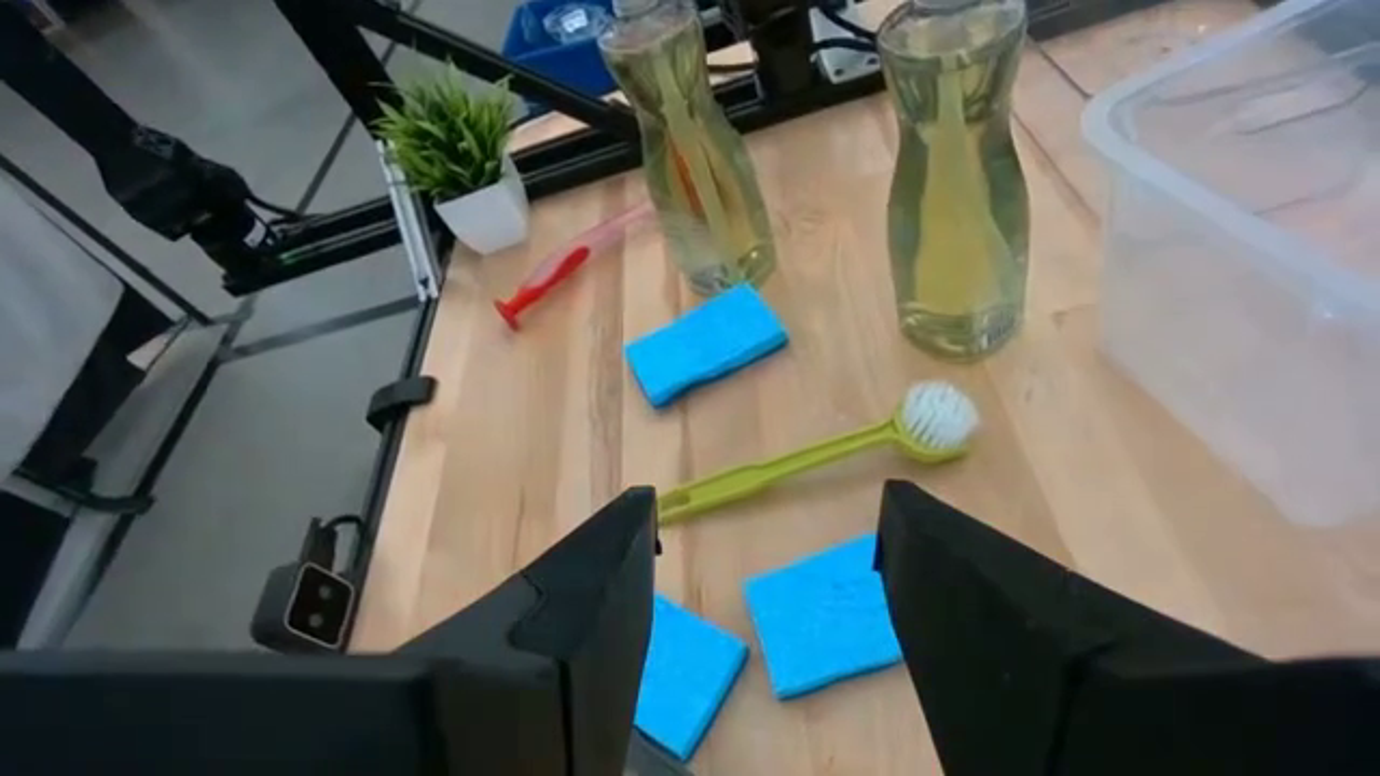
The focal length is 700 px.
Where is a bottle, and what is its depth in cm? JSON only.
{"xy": [945, 39], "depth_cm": 29.0}
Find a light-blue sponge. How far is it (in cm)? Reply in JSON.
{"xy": [816, 602], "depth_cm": 34.4}
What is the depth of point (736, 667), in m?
0.34
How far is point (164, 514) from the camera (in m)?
1.96
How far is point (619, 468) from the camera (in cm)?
45.5
